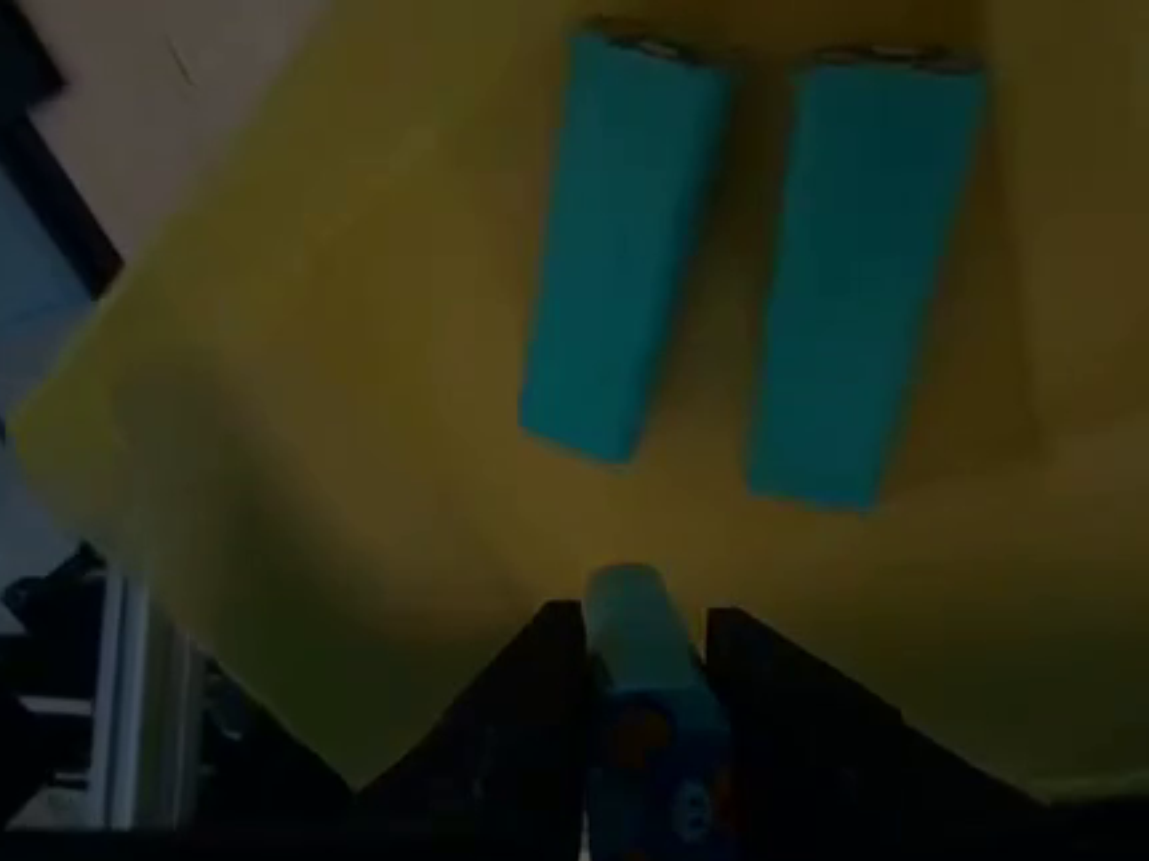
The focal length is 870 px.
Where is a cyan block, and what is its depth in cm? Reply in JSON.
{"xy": [646, 102], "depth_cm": 12.5}
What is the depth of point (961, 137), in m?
0.111
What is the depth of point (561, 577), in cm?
22.4
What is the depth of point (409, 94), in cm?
15.8
